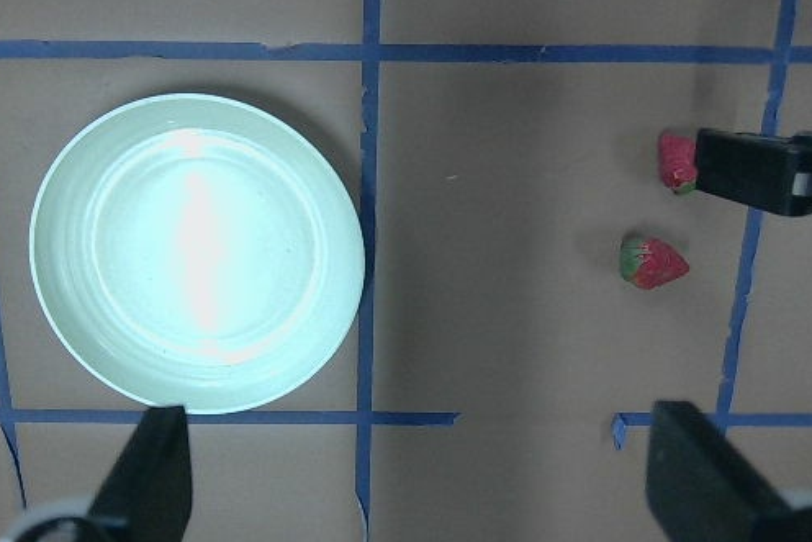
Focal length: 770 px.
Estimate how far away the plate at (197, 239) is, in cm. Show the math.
True span ~ 19.6 cm
Edges: (30, 252), (362, 252)
Apparent span = 362 - 30 = 332 px
Depth = focal length * true span / apparent span = 770 * 19.6 / 332 = 45.5 cm
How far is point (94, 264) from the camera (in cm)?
46.8
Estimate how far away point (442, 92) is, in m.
0.448
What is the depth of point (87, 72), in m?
0.444
